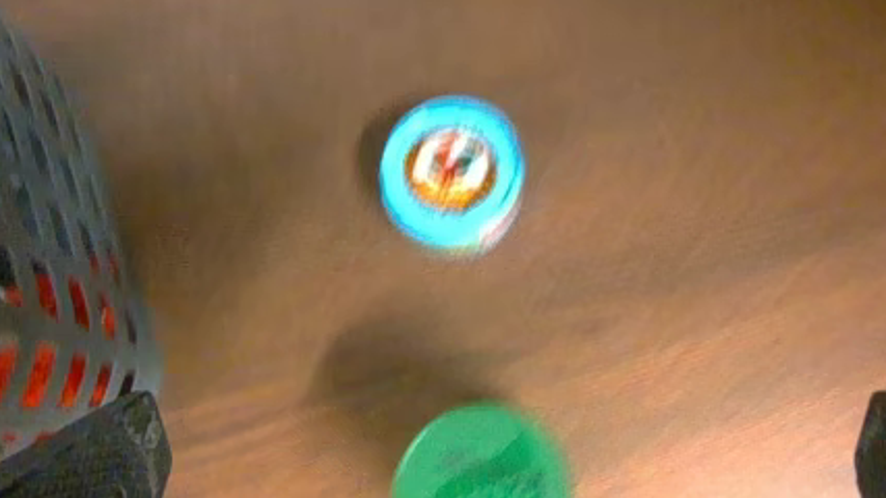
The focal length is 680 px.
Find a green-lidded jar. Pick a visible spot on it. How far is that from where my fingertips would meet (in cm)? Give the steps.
Where the fingertips would meet: pixel (513, 427), depth ≈ 9.5 cm
Green-lidded jar: pixel (482, 486), depth ≈ 24.5 cm
Ahead = object depth - fingertip depth = 24.5 - 9.5 = 15.0 cm
Right of the fingertips ≈ -1.2 cm
Down from the fingertips ≈ 7.7 cm
Total distance = √(ahead² + right² + down²) = √(15.0² + (-1.2)² + 7.7²) = 16.9 cm
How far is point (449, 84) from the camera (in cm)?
39.8
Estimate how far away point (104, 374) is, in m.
0.278
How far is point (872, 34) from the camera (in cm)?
41.2
